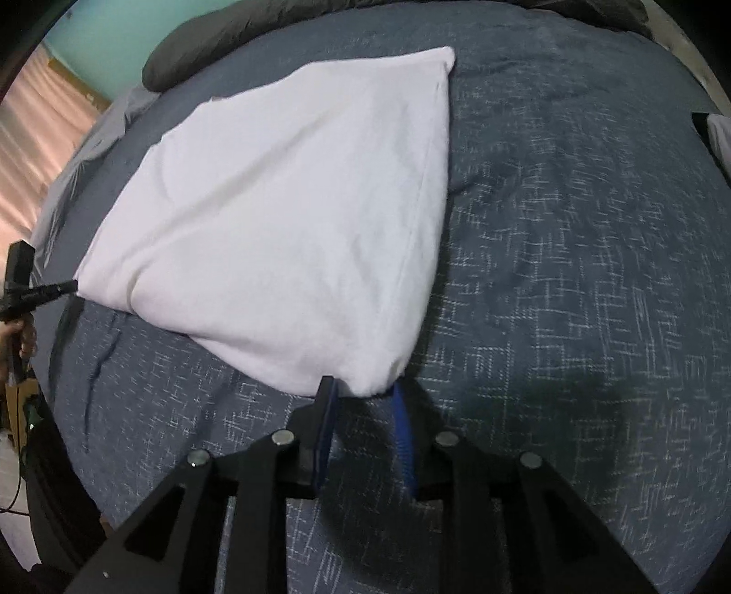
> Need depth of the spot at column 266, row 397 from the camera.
about 145 mm
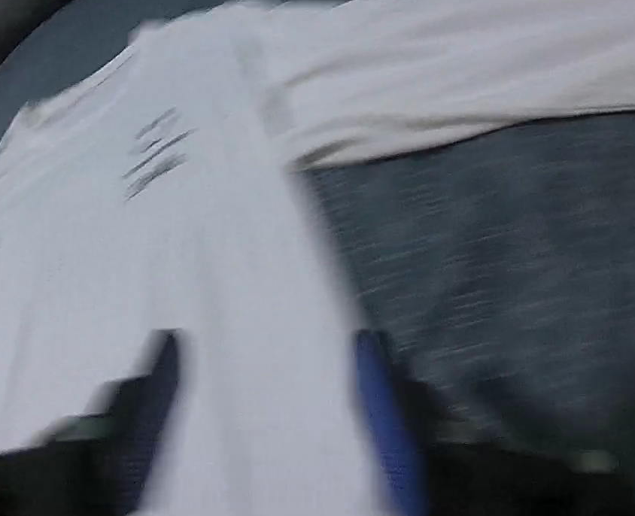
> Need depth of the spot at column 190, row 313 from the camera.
about 259 mm
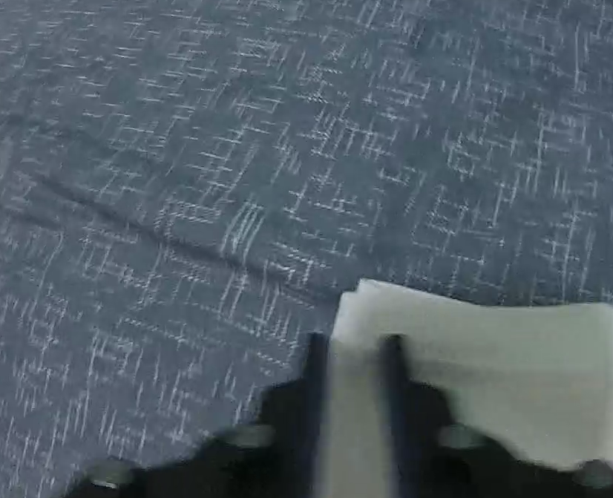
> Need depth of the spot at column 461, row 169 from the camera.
about 172 mm
